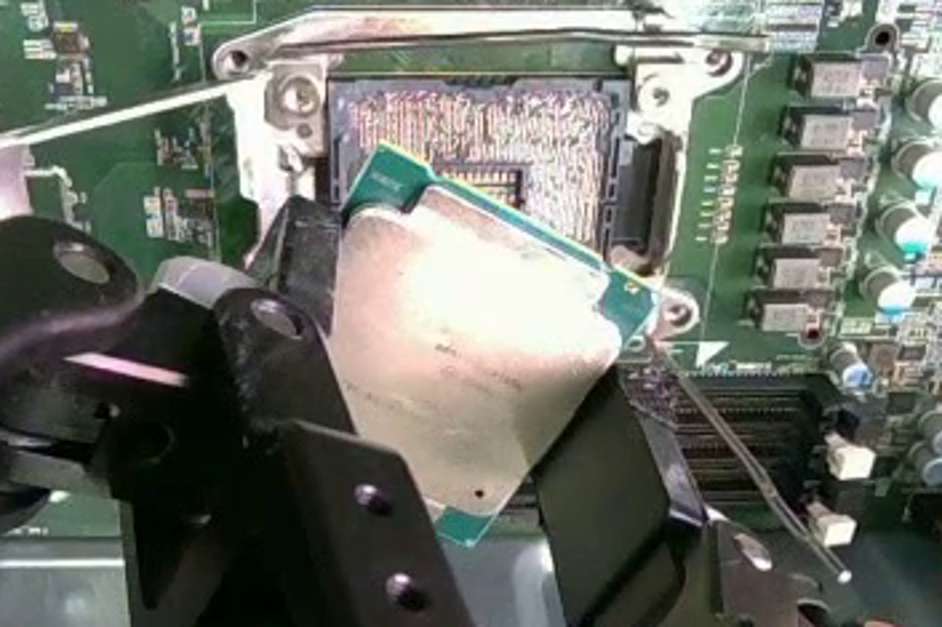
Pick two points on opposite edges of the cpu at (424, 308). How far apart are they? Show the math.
True size: about 4.2 cm
Edge pixels: (339, 239), (564, 423)
Size in the image = sqrt((564 - 339)^2 + (423 - 239)^2) = 291 px
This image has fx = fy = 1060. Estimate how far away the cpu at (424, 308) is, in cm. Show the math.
Depth = focal length * true size / size in the image = 1060 * 4.2 / 291 = 15.3 cm
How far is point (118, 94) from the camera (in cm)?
20.9
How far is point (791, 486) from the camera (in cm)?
25.9
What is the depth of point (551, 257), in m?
0.14
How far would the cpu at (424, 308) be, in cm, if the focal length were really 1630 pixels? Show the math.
Depth = focal length * true size / size in the image = 1630 * 4.2 / 291 = 23.5 cm
